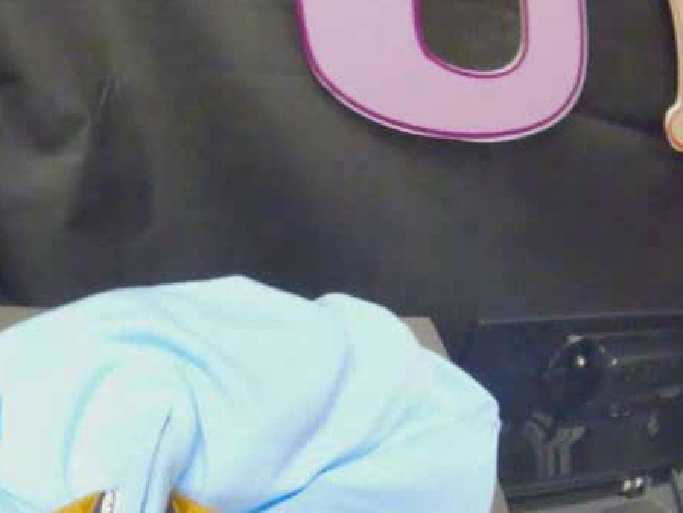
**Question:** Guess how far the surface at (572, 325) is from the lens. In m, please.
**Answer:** 0.552 m.

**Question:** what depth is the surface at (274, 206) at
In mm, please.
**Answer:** 456 mm.

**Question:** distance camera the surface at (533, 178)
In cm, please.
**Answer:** 46.3 cm.

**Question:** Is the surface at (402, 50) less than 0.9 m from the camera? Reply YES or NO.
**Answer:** YES.

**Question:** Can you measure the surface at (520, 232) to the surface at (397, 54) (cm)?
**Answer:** 22.5 cm.

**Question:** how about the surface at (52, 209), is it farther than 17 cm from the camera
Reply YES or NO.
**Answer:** YES.

